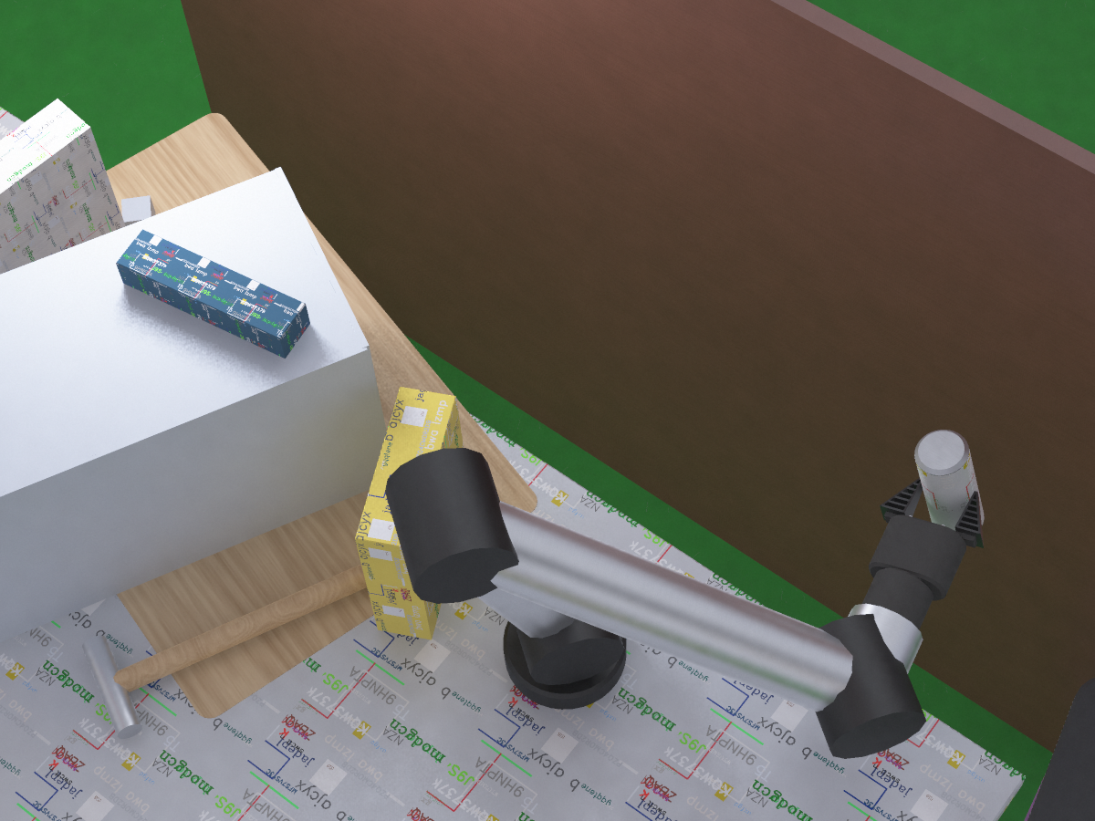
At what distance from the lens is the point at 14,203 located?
2230 mm

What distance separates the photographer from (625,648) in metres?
2.172

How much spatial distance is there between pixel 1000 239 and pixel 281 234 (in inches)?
28.47

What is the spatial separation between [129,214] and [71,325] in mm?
382

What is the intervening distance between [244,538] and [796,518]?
0.888 metres

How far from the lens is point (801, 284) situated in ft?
7.953

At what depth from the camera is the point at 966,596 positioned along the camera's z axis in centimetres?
272.1

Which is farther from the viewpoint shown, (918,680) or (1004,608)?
(918,680)

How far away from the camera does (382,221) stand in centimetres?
302.7

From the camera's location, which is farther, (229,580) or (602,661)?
(229,580)

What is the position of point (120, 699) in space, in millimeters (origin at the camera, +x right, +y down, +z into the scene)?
(-435, 294, 2169)

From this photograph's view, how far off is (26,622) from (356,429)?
403 mm

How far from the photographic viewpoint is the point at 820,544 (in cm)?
288.2

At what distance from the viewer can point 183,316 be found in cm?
211.8

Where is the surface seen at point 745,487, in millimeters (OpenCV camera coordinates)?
(270, 105, 2905)

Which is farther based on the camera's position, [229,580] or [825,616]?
[825,616]

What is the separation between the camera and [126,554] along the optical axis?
2.202m

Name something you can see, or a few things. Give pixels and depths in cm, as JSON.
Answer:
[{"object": "box", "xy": [213, 293], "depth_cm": 208.6}, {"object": "can", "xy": [946, 475], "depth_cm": 206.4}]
